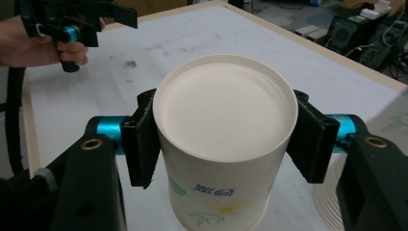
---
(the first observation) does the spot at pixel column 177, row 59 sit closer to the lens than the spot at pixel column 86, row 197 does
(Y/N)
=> N
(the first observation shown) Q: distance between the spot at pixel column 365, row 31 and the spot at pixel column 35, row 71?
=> 172 centimetres
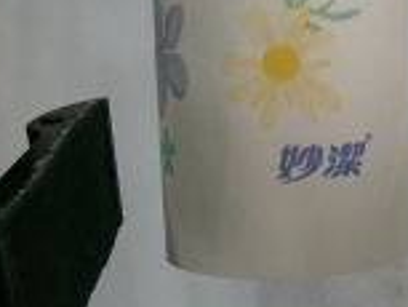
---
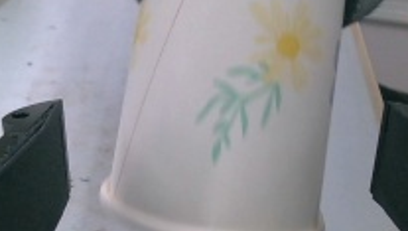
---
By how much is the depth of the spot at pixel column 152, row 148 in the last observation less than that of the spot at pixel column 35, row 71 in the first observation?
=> 28 centimetres
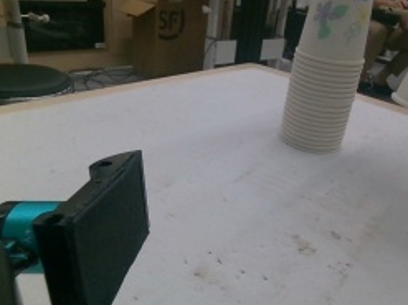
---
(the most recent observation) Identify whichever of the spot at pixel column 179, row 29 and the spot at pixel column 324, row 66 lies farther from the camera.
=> The spot at pixel column 179, row 29
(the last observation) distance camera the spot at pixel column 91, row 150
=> 34 centimetres
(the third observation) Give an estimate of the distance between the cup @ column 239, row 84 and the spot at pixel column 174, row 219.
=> 3 centimetres
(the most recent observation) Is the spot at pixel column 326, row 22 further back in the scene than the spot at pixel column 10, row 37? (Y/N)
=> N
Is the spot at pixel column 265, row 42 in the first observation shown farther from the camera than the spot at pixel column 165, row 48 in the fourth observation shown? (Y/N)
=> N
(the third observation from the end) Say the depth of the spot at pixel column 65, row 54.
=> 24 centimetres
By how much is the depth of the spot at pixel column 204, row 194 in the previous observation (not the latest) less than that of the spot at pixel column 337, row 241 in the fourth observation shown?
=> 15 centimetres
